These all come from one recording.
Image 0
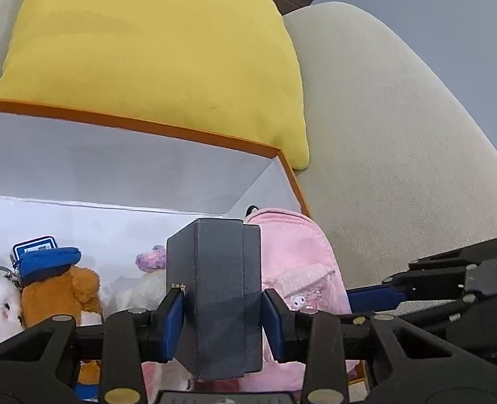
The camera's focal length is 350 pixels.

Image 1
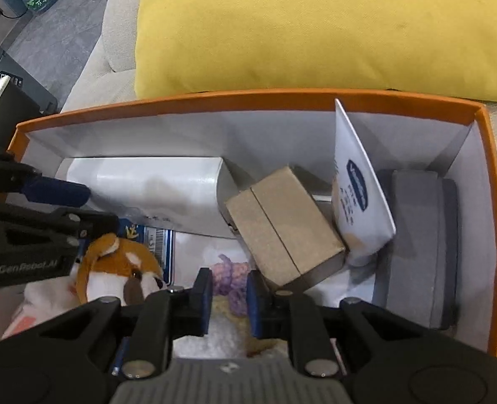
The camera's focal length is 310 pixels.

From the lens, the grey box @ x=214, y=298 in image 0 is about 0.13 meters away.
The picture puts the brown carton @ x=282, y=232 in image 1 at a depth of 0.16 meters.
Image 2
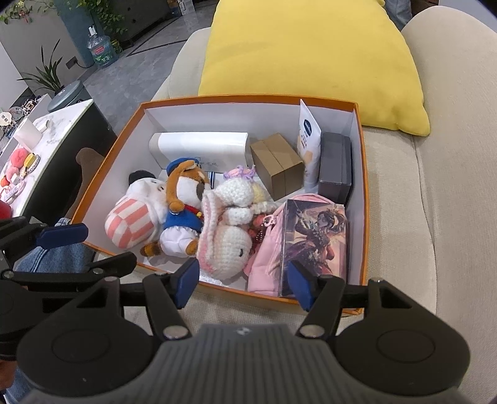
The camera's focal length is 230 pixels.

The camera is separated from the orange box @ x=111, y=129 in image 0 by 0.24 meters.
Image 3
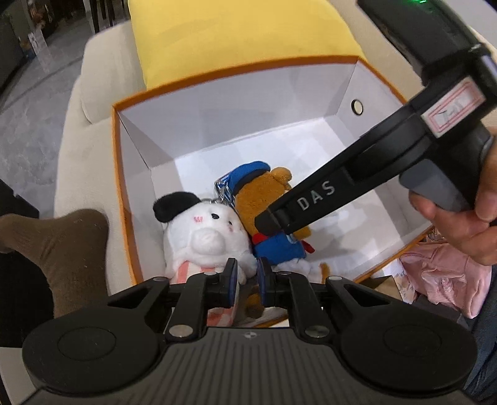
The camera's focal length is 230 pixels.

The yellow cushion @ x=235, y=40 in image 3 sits 0.26 meters from the camera.
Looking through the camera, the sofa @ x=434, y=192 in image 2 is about 0.27 meters away.
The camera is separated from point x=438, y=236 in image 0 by 0.36 meters.
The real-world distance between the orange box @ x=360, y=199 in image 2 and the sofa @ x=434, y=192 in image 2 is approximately 0.21 meters.
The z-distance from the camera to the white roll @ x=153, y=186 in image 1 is 0.19 meters.
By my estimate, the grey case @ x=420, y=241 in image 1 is 0.12 meters from the camera.
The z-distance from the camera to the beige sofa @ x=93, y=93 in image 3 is 0.32 meters.
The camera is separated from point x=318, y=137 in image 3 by 0.29 meters.
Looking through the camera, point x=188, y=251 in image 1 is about 0.23 meters away.
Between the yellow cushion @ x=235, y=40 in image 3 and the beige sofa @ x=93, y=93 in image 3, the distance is 0.28 meters.
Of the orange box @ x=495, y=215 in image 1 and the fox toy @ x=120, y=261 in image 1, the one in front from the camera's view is the orange box.
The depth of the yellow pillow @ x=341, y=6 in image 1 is 0.17 meters.
